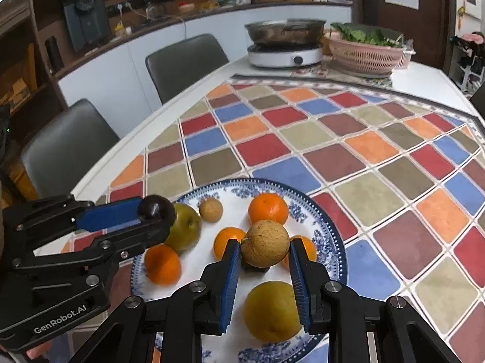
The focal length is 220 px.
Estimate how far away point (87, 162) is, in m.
0.589
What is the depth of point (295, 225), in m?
0.221
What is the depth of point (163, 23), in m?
0.849
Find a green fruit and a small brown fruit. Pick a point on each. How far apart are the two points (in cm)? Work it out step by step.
Green fruit: at (270, 308), depth ~ 13.2 cm
Small brown fruit: at (210, 208), depth ~ 22.9 cm
Gap across the image ~ 8.5 cm
Depth gap = 22.9 - 13.2 = 9.7 cm
Distance = sqrt(gap across the image**2 + depth gap**2) = sqrt(8.5**2 + 9.7**2) = 12.9 cm
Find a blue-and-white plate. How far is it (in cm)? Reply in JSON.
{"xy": [232, 356], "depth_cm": 13.7}
